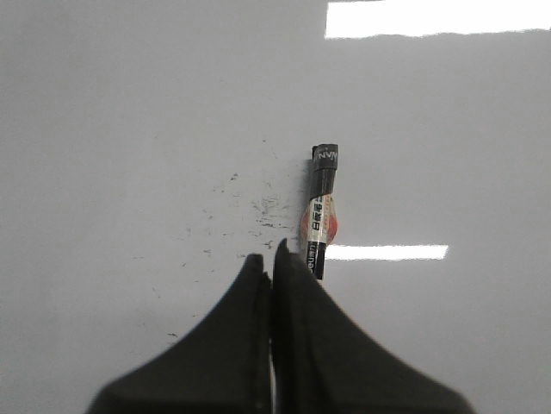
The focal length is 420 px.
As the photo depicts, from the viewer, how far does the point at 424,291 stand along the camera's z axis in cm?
34.3

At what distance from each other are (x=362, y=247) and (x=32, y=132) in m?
0.30

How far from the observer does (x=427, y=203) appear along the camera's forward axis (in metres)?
0.36

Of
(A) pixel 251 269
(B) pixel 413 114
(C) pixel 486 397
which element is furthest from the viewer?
(B) pixel 413 114

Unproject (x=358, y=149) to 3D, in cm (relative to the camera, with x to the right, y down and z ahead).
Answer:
(7.2, -3.3, 36.8)

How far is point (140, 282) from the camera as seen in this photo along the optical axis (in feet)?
1.13

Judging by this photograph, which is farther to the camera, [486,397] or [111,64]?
[111,64]

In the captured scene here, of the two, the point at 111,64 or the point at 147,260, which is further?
the point at 111,64

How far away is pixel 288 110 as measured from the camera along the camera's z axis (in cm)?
37.5

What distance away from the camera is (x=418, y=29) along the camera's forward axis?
391 mm

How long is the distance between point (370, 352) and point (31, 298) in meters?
0.35

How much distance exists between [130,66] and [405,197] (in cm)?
26.8

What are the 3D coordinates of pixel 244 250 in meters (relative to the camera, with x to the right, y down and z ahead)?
(-0.027, 0.052, 0.350)

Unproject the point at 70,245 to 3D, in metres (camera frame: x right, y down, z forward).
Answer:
(-0.169, 0.047, 0.349)

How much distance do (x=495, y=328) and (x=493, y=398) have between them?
52 millimetres

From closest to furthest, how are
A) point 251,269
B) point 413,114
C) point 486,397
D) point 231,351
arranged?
point 231,351 → point 251,269 → point 486,397 → point 413,114

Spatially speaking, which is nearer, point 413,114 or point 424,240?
point 424,240

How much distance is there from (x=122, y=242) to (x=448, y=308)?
0.27m

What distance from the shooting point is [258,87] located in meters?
0.38

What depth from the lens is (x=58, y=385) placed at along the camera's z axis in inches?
12.89

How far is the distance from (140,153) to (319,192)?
0.16 m

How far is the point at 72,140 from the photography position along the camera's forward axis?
36.6 cm

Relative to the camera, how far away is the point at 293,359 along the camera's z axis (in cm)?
7.7
